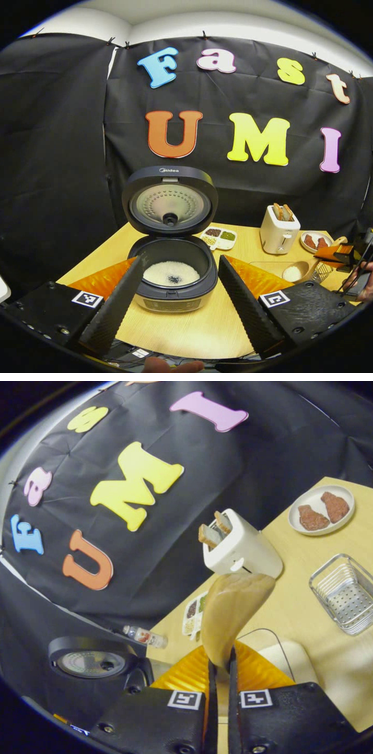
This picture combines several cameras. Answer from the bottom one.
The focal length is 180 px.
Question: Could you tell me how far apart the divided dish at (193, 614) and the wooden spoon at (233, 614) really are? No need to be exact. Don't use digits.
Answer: Fifty-six centimetres.

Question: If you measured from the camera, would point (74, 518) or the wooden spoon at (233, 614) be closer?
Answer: The wooden spoon at (233, 614).

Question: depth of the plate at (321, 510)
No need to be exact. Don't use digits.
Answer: Thirty-six centimetres.

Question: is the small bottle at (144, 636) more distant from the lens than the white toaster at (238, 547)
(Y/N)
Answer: Y.

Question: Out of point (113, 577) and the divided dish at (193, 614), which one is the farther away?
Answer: Point (113, 577).

